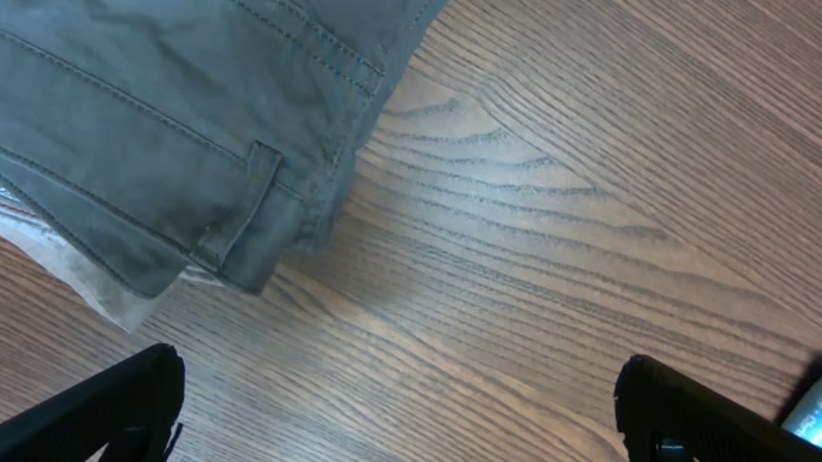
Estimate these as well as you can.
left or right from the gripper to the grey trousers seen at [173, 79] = Left
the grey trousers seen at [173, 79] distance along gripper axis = 8.6 cm
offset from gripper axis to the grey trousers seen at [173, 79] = Left: 7.7 cm and up: 4.3 cm
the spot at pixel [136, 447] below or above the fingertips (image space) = Below
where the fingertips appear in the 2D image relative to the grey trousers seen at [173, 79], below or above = Below
